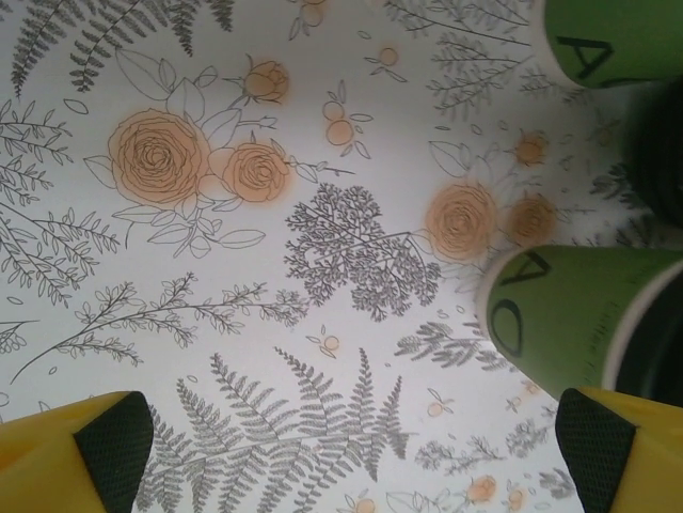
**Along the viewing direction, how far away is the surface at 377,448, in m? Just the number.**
0.226

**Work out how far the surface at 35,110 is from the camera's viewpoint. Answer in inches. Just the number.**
6.4

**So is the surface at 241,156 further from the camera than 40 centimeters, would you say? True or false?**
false

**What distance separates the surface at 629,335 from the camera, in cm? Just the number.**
12.8

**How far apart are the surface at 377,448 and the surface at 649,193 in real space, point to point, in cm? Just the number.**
20.3

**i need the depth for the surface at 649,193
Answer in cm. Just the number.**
22.4

